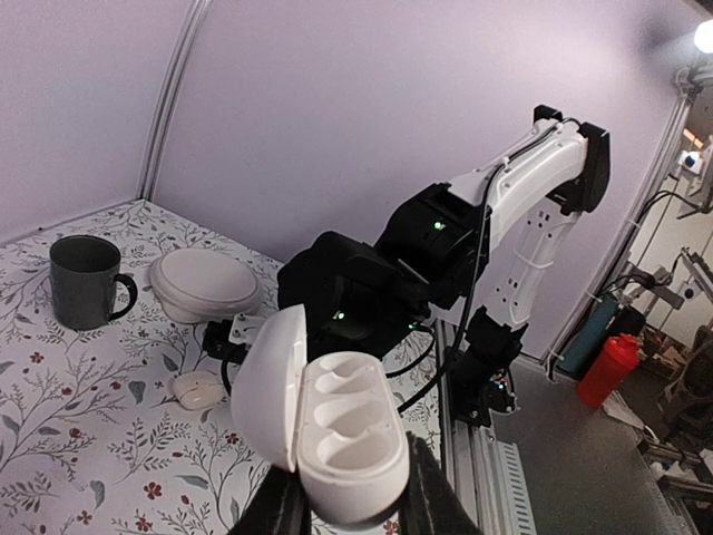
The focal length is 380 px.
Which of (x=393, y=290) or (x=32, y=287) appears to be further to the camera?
(x=32, y=287)

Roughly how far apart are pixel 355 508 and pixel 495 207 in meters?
0.278

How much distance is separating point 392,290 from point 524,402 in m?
0.501

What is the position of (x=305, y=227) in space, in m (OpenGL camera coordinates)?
(-0.098, 0.071, -0.778)

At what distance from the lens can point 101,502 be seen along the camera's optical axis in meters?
0.221

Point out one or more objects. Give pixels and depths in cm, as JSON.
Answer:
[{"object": "white charging case", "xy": [340, 429], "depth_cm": 8.2}]

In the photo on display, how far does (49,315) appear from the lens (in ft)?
1.193

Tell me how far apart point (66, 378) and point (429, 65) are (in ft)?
2.424

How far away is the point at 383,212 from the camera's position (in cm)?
74.3

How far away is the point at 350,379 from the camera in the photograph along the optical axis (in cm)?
9.7

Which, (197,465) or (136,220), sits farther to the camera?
(136,220)

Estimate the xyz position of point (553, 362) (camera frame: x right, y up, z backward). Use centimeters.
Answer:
(45.9, -23.0, -77.2)

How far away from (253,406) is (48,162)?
0.666m

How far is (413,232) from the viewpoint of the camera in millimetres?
300

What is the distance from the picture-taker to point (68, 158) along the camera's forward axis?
0.526 metres

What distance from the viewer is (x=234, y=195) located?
0.781 m

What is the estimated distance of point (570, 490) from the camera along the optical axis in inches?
16.81

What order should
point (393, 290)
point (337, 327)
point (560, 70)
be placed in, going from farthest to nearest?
point (560, 70) > point (393, 290) > point (337, 327)
